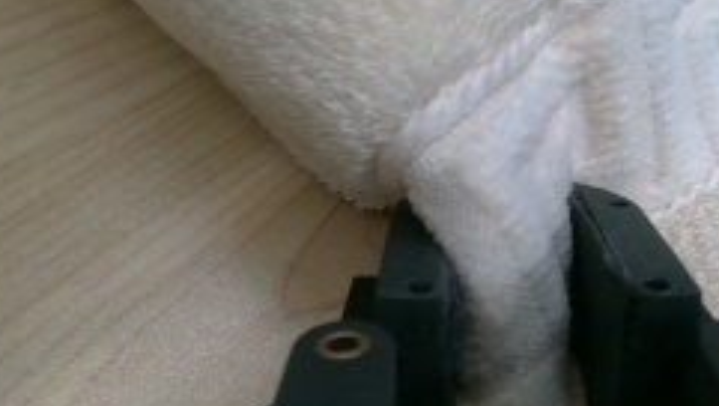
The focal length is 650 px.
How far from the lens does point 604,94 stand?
9.6 centimetres

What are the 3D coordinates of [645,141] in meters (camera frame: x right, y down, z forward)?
(0.044, -0.009, 0.095)

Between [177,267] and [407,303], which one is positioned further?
[177,267]

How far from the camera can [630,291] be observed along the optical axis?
6.8 centimetres

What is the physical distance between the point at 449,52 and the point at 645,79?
32 mm

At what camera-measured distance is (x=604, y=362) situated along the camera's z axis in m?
0.075

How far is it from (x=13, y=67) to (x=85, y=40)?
13mm

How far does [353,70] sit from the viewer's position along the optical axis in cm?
9.0

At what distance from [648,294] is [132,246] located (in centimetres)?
8.1

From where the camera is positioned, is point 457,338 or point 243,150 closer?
point 457,338

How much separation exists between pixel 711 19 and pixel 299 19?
0.220 ft

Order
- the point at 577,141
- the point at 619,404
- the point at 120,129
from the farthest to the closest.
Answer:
the point at 120,129 > the point at 577,141 > the point at 619,404

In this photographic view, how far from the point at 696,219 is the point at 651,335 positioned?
3.2 cm

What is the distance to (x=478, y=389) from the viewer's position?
3.35 inches

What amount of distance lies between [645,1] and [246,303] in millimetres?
81

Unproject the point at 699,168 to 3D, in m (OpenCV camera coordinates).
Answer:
(0.052, -0.005, 0.094)

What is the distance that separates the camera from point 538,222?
0.283 feet

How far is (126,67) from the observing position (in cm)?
12.4

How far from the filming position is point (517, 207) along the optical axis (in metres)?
0.085

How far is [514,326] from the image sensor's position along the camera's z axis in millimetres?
84

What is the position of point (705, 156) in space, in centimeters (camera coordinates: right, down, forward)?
(5.4, -0.7, 9.4)

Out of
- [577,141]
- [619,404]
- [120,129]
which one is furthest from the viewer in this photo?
[120,129]

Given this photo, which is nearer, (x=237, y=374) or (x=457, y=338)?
(x=457, y=338)
